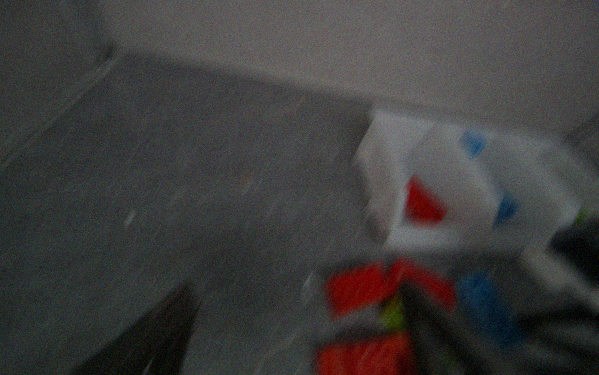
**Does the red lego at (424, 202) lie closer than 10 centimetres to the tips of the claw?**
no

